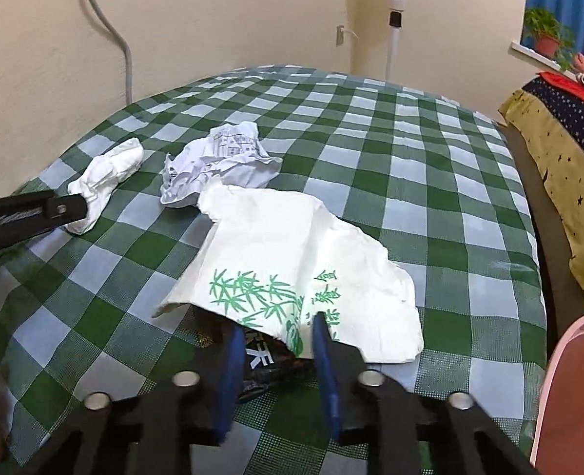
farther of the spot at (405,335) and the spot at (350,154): the spot at (350,154)
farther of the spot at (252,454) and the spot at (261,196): the spot at (261,196)
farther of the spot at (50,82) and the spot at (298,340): the spot at (50,82)
